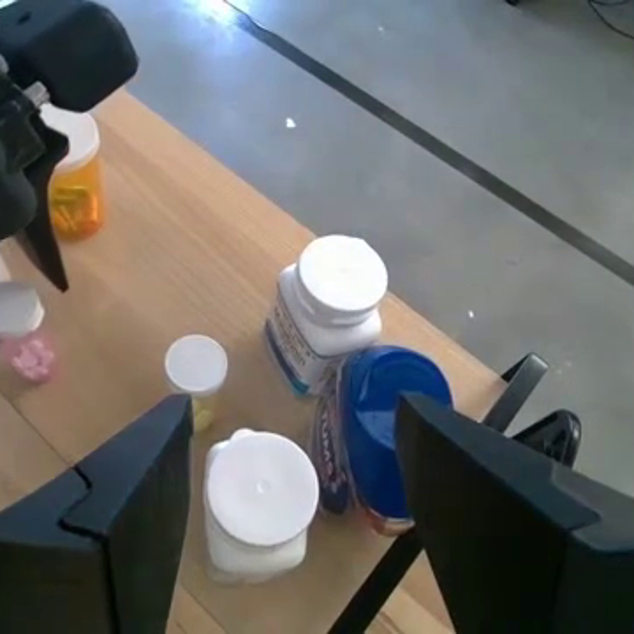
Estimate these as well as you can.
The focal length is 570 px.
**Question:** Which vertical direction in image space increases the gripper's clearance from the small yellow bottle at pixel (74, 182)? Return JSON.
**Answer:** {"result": "down"}

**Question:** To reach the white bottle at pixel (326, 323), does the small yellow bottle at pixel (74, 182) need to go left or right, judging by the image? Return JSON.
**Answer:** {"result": "right"}

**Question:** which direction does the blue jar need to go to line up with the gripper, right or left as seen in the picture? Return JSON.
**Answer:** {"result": "left"}

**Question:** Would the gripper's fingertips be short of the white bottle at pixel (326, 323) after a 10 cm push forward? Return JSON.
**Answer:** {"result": true}

